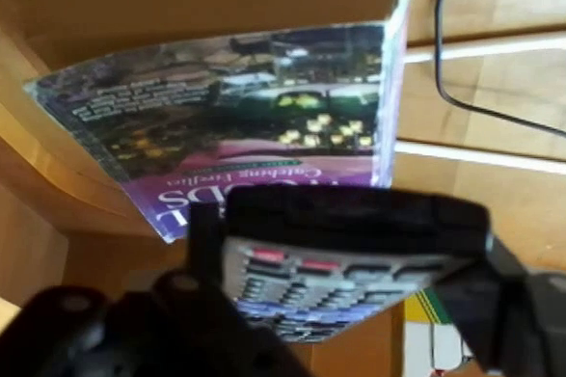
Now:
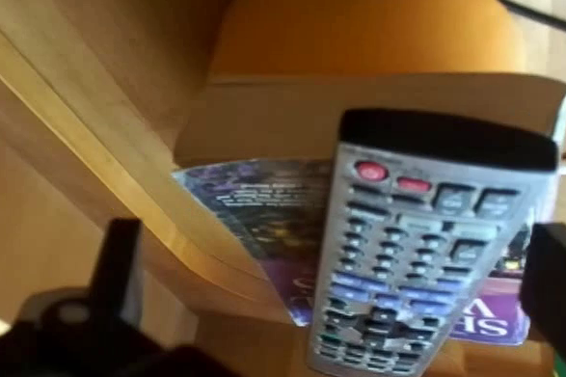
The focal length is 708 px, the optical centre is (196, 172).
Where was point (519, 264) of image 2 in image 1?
[371, 140]
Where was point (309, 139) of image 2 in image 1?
[166, 12]
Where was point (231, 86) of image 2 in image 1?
out of view
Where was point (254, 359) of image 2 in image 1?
[127, 274]
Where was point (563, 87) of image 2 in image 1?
out of view
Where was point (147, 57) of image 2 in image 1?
out of view
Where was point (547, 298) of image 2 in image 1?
on the gripper
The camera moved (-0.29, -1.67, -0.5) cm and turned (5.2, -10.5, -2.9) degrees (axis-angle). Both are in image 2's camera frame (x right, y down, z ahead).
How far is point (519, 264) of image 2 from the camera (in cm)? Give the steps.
Same point in image 1: (371, 140)
Lens distortion: small
Without the rotation = (371, 140) rotated by (-5.2, 10.5, 2.9) degrees = (517, 217)
Parallax in y = 217 - 264 = -47 px
Pixels from centre = 217 - 172 = 45 px
Depth = (focal length · move down - pixels from centre · move ahead) / parallax = (708 · (-1.67) - 45 · (-0.5)) / (-47) = (-1182.36 - (-22.5)) / (-47) = -1159.86 / (-47) = 24.7 cm
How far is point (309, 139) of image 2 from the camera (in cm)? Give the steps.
Same point in image 1: (166, 12)
Lens distortion: small
Without the rotation = (166, 12) rotated by (-5.2, 10.5, 2.9) degrees = (302, 79)
Parallax in y = 79 - 139 = -60 px
Pixels from centre = 79 - 172 = -93 px
Depth = (focal length · move down - pixels from centre · move ahead) / parallax = (708 · (-1.67) - (-93) · (-0.5)) / (-60) = (-1182.36 - 46.5) / (-60) = -1228.86 / (-60) = 20.5 cm
